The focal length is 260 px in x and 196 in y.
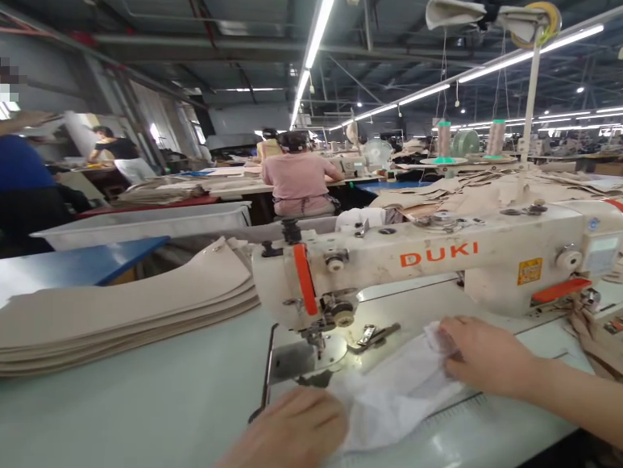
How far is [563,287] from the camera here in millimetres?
305

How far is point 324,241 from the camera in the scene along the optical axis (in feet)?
1.037

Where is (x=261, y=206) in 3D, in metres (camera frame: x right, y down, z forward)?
(-0.350, -0.292, 2.283)

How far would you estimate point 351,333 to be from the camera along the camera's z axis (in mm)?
423

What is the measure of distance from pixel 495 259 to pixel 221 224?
1.275m

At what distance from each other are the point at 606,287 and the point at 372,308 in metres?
0.444

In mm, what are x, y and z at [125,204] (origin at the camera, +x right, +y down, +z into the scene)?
(-1033, -256, 2074)

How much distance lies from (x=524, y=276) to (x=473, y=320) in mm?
122

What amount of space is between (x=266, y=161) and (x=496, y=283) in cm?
168.6

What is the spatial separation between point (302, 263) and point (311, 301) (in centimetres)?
5.4

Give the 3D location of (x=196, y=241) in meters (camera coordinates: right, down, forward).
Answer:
(-0.422, 0.030, 1.295)

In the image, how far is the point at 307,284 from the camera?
269 millimetres

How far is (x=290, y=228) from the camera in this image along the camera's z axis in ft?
1.070

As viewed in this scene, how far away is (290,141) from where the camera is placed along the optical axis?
5.330ft

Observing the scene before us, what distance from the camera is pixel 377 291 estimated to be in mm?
525

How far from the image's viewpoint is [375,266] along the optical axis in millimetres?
297

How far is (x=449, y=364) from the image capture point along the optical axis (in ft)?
0.978
